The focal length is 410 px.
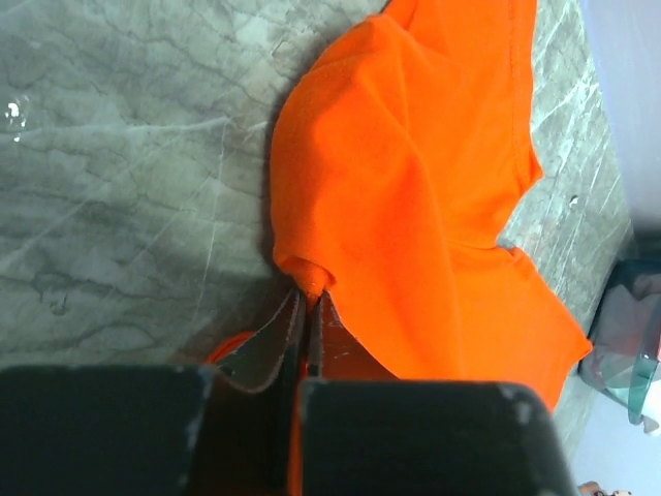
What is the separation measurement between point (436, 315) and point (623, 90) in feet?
1.01

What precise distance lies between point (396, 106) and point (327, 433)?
0.462 feet

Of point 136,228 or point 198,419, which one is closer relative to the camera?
point 198,419

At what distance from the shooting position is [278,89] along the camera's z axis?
5.46 inches

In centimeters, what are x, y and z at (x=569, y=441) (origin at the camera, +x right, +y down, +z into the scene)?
(43.3, 34.4, 72.0)

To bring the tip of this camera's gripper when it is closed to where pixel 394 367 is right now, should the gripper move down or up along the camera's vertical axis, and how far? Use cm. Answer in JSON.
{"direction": "down", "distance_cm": 4.2}

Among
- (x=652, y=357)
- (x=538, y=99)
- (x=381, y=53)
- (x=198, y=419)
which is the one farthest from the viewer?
(x=652, y=357)

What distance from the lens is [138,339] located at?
0.13 meters

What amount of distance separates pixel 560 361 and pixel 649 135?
0.864 feet

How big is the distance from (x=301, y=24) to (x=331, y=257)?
8.2cm

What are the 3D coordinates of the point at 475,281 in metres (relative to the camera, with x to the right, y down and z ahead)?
(0.101, 0.021, 0.277)

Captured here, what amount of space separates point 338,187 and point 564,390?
588 millimetres

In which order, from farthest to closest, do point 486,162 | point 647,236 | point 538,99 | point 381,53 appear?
point 647,236, point 538,99, point 486,162, point 381,53

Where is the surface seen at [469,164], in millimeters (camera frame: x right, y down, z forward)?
(80, -49, 229)

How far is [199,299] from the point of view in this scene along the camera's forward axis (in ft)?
0.46

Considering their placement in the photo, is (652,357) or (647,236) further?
(647,236)

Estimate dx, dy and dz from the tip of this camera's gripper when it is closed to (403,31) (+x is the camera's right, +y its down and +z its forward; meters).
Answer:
(0.034, -0.100, 0.001)

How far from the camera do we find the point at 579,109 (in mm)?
332

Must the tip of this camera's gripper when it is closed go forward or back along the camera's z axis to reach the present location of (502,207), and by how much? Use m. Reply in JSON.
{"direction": "forward", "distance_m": 0.111}

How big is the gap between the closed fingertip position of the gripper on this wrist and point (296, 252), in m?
0.02

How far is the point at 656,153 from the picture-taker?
415 millimetres

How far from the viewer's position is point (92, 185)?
0.11 metres

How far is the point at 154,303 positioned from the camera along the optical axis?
0.422 feet

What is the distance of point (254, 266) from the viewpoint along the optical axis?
15.2cm

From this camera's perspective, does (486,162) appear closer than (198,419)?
No

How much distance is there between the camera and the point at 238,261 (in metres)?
0.15

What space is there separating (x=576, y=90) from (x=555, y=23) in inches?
3.01
